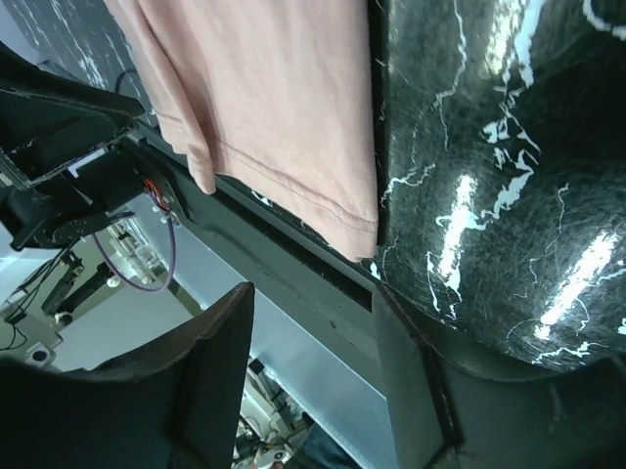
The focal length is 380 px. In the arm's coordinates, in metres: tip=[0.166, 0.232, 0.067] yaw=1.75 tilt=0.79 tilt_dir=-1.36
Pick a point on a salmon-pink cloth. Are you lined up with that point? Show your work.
Salmon-pink cloth: pixel (257, 83)
Going straight down, the gripper lands at: (405, 208)
Offset right in the picture ≈ -0.090 m
Offset up in the picture ≈ 0.030 m
Picture right, in the arm's axes = (cos(yaw), sin(yaw)) = (cos(1.75), sin(1.75)) = (-0.178, 0.984)
Picture up, in the arm's axes = (-sin(yaw), cos(yaw)) = (-0.984, -0.178)
Move = offset right * picture right + offset up * picture up = -0.090 * (-0.178, 0.984) + 0.030 * (-0.984, -0.178) = (-0.013, -0.094) m
Goal = tip + move = (0.166, 0.232) + (-0.013, -0.094) = (0.153, 0.138) m
Distance to move = sqrt((-0.013)^2 + (-0.094)^2) = 0.095 m
Lined up (within 0.02 m)? 0.095 >= 0.02, so no
